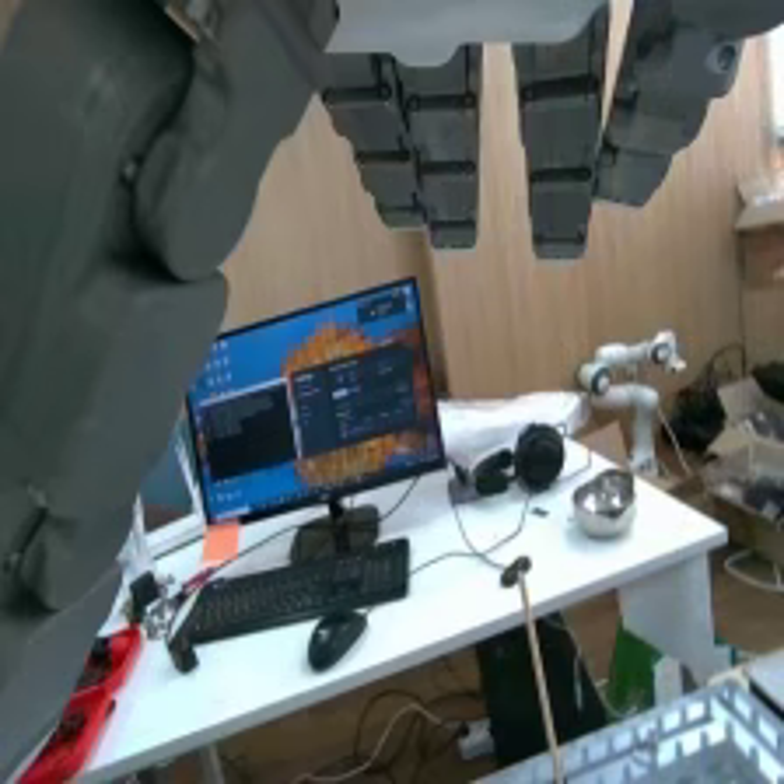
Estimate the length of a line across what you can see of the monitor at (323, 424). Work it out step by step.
Actual span ≈ 53.3 cm
Edges: (197, 450), (434, 403)
Apparent span = √((434 - 197)² + (450 - 403)²) = 242 px
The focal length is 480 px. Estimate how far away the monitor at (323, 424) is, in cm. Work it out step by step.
Distance from the camera = focal length × actual span / apparent span = 480 × 53.3 / 242 = 105.7 cm
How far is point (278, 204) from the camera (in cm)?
263.0
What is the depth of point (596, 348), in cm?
280.2
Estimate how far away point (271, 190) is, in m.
2.618
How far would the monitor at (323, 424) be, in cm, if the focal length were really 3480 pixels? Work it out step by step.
Distance from the camera = focal length × actual span / apparent span = 3480 × 53.3 / 242 = 766.5 cm
